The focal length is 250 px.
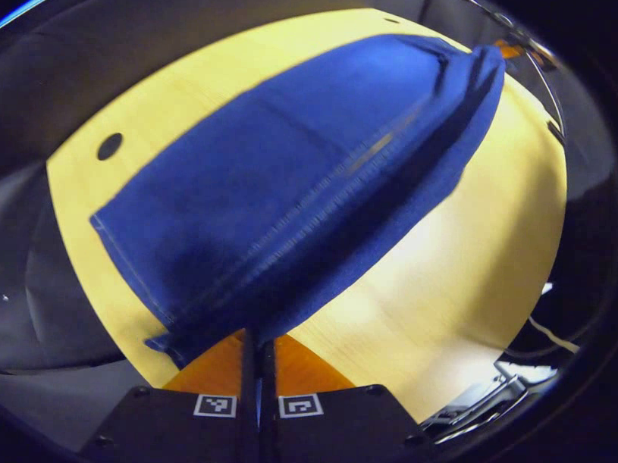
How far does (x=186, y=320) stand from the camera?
0.183 m

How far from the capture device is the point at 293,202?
21.9cm

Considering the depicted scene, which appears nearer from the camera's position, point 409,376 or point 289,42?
point 409,376

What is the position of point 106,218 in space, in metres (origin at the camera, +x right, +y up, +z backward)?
(-0.221, 0.015, -0.199)

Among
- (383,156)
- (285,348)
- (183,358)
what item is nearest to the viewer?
(285,348)

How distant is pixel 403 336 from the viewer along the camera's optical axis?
20.1 cm

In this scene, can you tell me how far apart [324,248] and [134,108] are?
337 millimetres

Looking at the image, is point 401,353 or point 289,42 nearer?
point 401,353

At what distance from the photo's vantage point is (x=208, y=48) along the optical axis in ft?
0.896

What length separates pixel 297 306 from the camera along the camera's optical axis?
7.50 inches

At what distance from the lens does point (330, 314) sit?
0.201m

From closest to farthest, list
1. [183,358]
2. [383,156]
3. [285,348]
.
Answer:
[285,348]
[183,358]
[383,156]

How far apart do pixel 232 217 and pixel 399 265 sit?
0.163 metres

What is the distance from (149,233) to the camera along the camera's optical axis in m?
0.201

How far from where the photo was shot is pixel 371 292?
207mm

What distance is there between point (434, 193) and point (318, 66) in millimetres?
251

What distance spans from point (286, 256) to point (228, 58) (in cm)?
34.4

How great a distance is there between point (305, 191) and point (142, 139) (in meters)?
0.217

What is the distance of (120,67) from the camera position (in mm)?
199

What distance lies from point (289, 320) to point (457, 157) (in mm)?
269

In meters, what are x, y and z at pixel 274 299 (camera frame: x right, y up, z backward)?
(-0.028, -0.065, -0.195)

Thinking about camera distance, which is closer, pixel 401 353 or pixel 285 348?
pixel 285 348

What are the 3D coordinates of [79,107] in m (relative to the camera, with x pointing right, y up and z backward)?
(-0.345, 0.227, -0.200)
